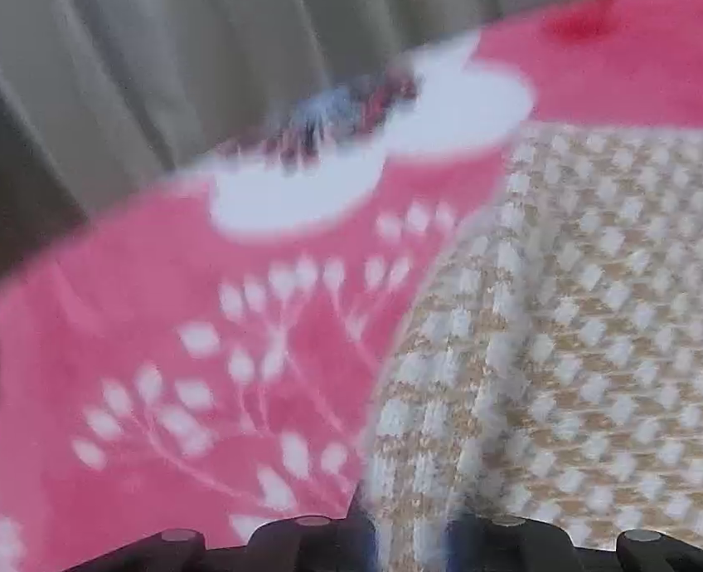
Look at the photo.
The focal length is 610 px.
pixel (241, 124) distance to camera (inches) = 48.3
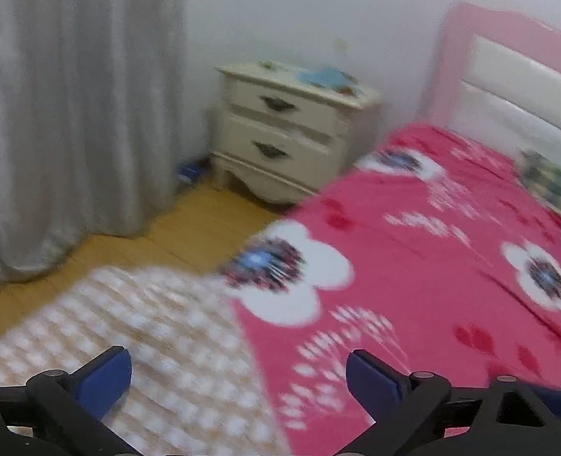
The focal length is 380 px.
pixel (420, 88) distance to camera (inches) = 54.6
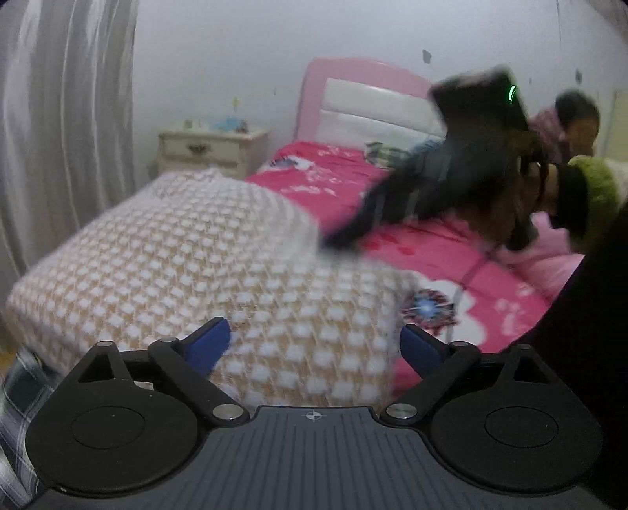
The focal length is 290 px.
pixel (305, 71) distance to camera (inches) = 54.6
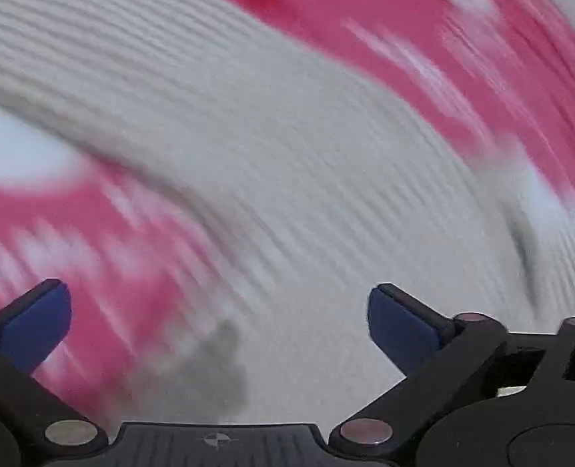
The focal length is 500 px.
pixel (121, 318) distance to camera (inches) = 8.2
